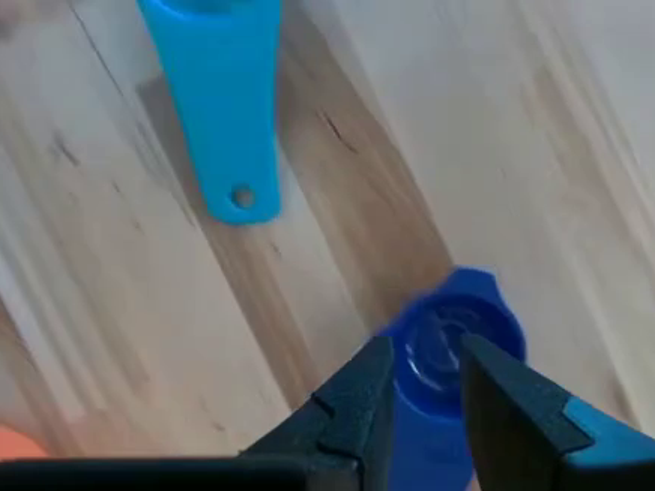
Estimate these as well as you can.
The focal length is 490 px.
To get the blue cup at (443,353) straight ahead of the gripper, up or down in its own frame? Down
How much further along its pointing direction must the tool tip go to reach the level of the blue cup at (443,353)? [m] Roughly 0.08 meters
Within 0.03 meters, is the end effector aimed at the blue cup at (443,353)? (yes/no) No
